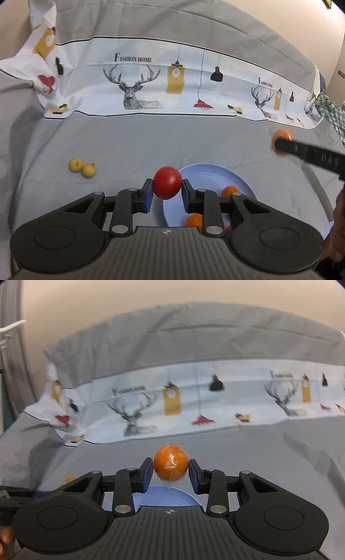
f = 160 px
Q: Farther one, the grey sheet at (133, 142) or the point at (207, 221)? Reply in plain English.
A: The grey sheet at (133, 142) is the farther one.
Q: What's the distance between the light blue plate at (205, 172) and the grey sheet at (133, 142)? Reply in plain English.
A: Best guess: 0.173 m.
Q: Is the red tomato at (167, 182) more distant from the camera than 0.3 m? Write 1 for yes and 0 for no.
A: 0
Q: Measure how much further back the light blue plate at (205, 172) is relative to the point at (268, 259). Reply in plain English.
A: The light blue plate at (205, 172) is 0.291 m farther back.
Q: What is the depth value of the point at (171, 136)? Reply in plain English.
A: 0.409 m or so.
Q: From where this photo was taken, how far away is the point at (129, 34)? Reply in plain English.
A: The camera is 0.409 m from the point at (129, 34).
Q: Depth-wise, the point at (158, 100) or the point at (146, 125): which comes first? Reply in plain English.
A: The point at (146, 125), I think.
